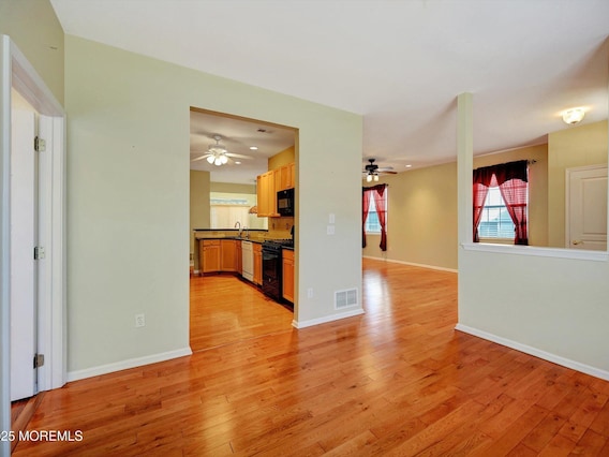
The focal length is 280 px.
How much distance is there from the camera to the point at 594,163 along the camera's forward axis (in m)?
4.05

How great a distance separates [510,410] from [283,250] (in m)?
3.24

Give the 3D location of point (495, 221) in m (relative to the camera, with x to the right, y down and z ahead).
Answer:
(4.27, -0.15, 6.06)

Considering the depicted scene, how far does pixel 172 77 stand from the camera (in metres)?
2.74

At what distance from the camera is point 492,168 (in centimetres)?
597

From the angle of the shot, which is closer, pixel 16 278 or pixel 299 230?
pixel 16 278

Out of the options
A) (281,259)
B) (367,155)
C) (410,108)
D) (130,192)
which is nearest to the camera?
(130,192)

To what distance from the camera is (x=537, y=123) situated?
13.7 feet

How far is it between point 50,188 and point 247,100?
1.89 metres

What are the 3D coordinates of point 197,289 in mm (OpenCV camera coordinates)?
(-2056, 1179, 5595)

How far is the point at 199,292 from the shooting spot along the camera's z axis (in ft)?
17.5

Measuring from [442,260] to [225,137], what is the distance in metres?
5.90

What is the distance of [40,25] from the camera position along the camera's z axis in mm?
1883

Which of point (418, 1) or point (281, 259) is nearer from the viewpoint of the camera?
point (418, 1)

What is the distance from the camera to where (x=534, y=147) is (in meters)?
5.39

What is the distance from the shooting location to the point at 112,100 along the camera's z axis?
252 centimetres

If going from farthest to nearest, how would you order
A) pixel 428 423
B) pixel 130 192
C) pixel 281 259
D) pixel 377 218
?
pixel 377 218 → pixel 281 259 → pixel 130 192 → pixel 428 423

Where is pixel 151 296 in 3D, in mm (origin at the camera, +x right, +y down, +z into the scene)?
(-1389, 624, 2656)

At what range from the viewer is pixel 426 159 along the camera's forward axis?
6.69m

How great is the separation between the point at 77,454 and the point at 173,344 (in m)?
1.14

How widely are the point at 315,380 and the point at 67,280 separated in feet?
7.03

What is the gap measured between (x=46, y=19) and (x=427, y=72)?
10.2 feet

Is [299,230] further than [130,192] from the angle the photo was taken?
Yes
